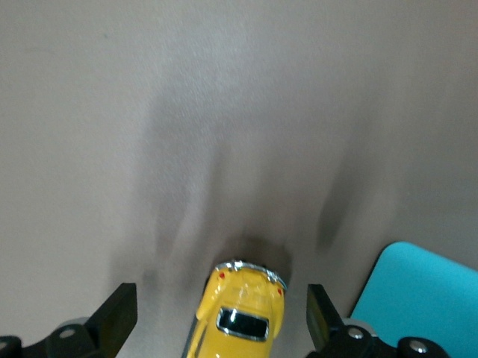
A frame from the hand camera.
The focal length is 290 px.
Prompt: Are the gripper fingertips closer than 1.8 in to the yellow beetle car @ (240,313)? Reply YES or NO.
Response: YES

